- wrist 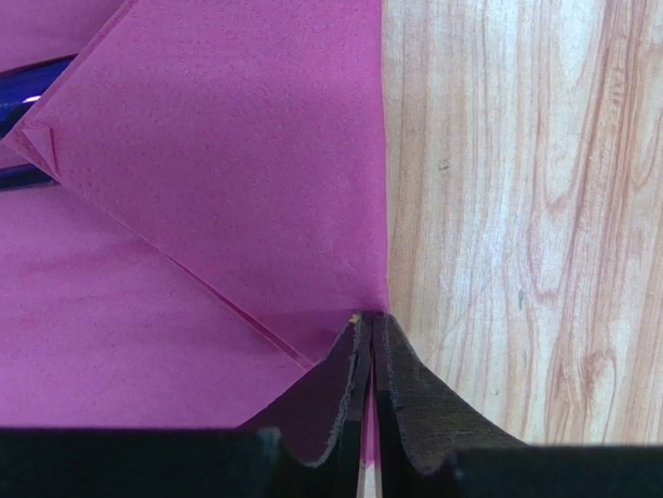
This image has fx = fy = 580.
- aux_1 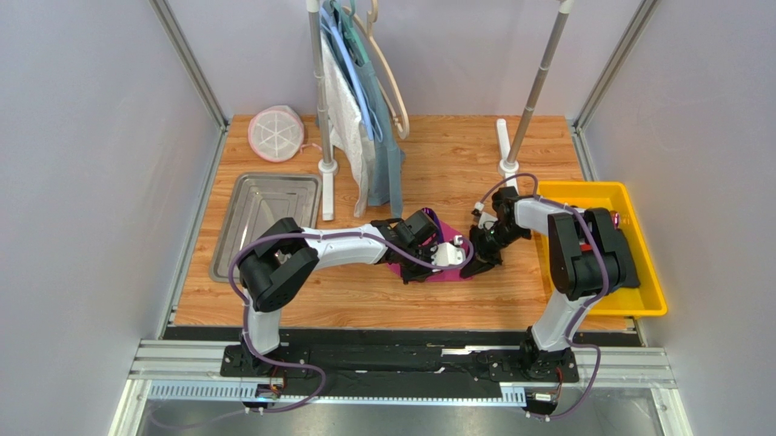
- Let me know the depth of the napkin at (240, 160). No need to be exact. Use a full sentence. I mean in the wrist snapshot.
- Relative to the camera, the napkin at (240, 160) sits at a depth of 5 inches.
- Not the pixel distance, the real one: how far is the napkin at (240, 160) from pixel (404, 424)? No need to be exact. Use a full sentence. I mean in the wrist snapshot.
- The distance of the napkin at (240, 160) from pixel (404, 424) is about 3 inches.
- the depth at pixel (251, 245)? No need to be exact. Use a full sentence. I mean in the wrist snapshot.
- In camera coordinates, pixel (251, 245) has a depth of 6 inches.
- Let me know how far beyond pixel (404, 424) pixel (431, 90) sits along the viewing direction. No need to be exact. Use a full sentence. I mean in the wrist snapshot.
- With pixel (404, 424) set to zero depth, pixel (431, 90) sits at 2 inches.
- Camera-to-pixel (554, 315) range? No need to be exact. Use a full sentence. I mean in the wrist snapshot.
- Pixel (554, 315) has a depth from the camera of 6 inches.
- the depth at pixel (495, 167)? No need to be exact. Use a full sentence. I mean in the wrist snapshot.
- The camera's distance to pixel (495, 167) comes out to 6 inches.
